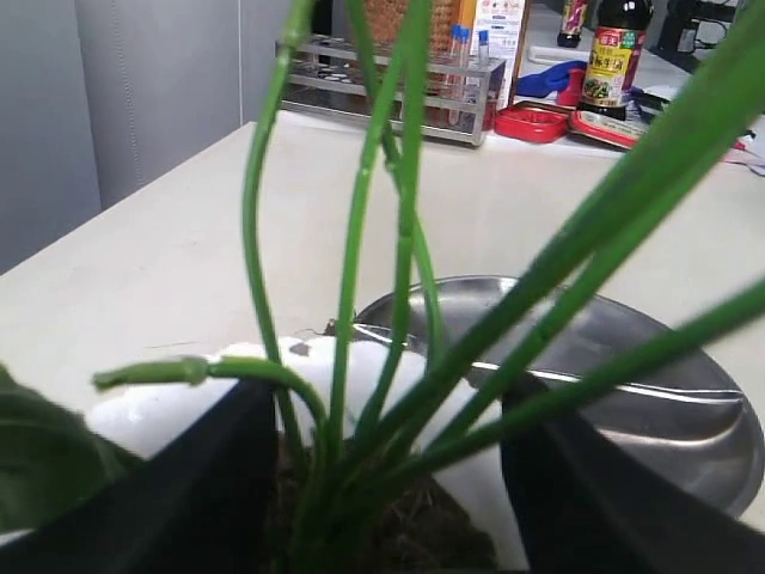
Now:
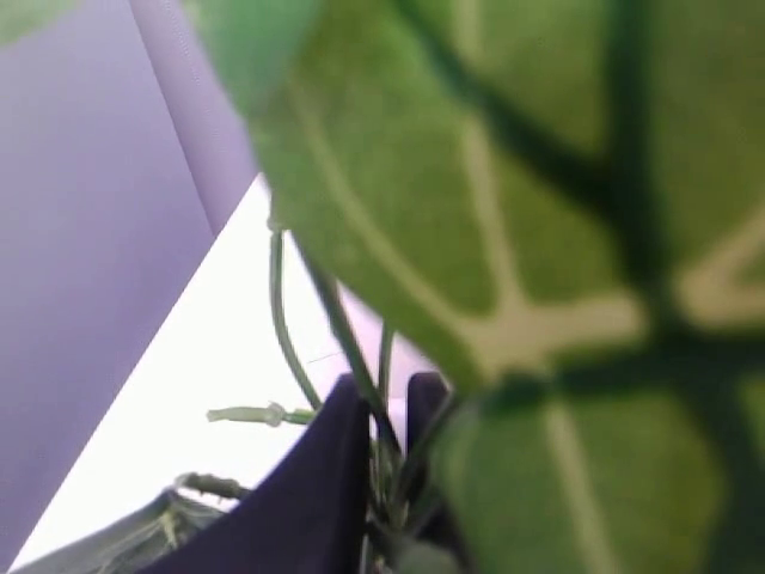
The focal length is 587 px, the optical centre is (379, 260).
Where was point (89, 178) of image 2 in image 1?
out of view
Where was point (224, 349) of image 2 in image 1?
[52, 321]
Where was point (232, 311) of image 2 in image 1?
[80, 286]
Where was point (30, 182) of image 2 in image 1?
out of view
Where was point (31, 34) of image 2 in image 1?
out of view
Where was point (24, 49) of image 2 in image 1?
out of view
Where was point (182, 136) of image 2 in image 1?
[102, 163]
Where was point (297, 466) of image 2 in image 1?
on the gripper
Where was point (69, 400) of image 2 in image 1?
out of view
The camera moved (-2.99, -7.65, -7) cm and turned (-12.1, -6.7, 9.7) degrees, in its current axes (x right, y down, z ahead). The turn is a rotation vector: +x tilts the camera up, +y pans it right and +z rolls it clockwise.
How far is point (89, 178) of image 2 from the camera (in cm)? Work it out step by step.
Match in image 1: out of view, so can't triangulate
Depth by eye ~ 79.4 cm
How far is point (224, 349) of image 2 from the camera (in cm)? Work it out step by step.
Match in image 1: (52, 321)
Lens distortion: small
With the camera's turn undone = (52, 321) rotated by (12.1, 6.7, -9.7) degrees = (143, 243)
Shift in y = 243 - 349 = -106 px
Pixels from centre = 243 - 260 = -17 px
Depth = (focal length * move down - pixels from centre * move ahead) / shift = (587 * (-7.65) - (-17) * (-7)) / (-106) = (-4490.55 - 119) / (-106) = -4609.55 / (-106) = 43.5 cm
